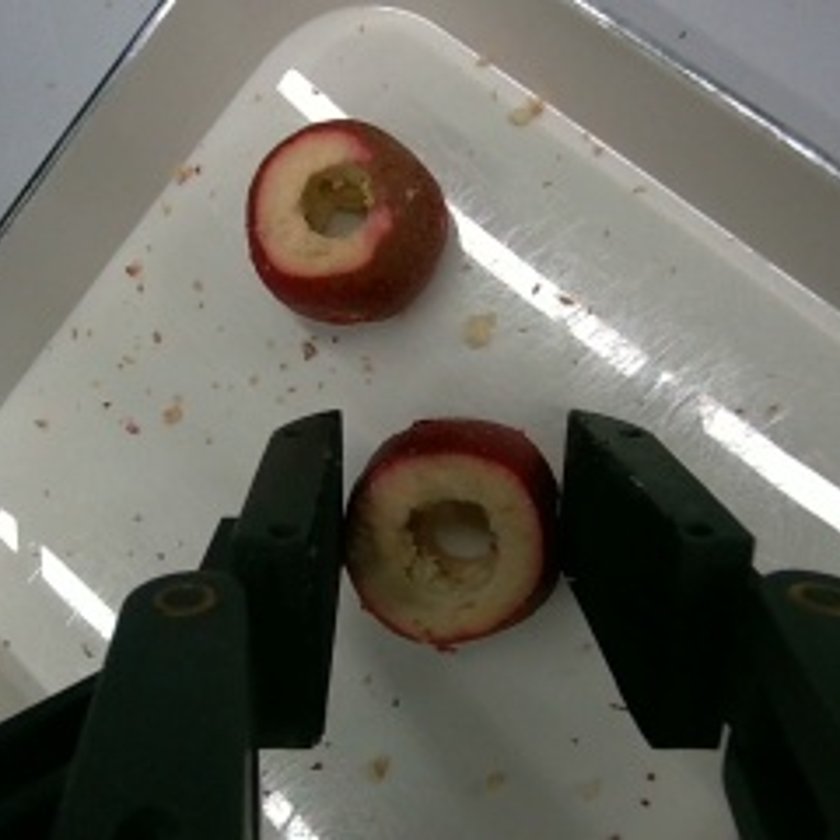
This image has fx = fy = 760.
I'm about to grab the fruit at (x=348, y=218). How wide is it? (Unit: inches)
1 inch
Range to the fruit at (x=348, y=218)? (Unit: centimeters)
Approximately 11 centimeters.
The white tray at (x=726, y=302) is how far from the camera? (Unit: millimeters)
About 109 millimeters.
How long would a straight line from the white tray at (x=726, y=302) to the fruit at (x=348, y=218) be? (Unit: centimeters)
My estimate is 6 centimeters.
